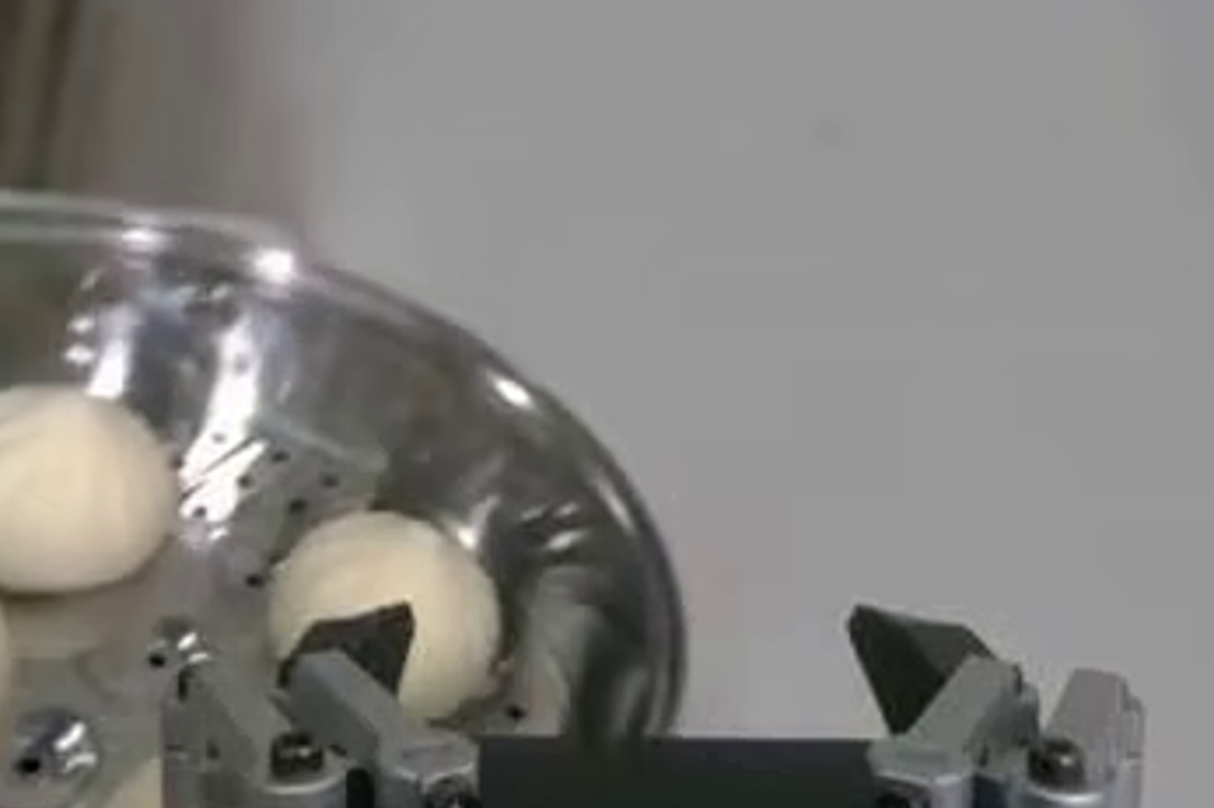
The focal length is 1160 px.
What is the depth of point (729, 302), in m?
0.60
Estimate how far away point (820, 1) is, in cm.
54.1
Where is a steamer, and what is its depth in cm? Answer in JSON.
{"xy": [505, 410], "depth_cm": 44.7}
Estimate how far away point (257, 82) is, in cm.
130.2
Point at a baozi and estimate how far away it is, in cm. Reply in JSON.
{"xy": [54, 484], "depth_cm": 36.9}
